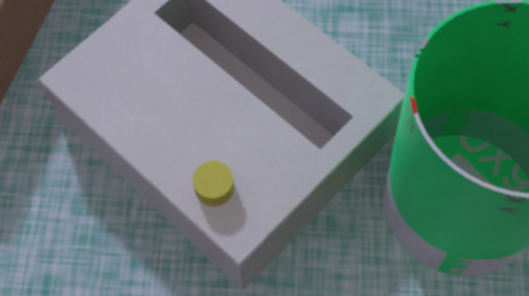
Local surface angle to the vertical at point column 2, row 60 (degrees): 0
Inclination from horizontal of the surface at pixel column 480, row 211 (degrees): 88
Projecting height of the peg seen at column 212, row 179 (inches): 0.3
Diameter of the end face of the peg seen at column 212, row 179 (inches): 0.5
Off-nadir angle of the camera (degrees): 25
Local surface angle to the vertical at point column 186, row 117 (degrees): 90
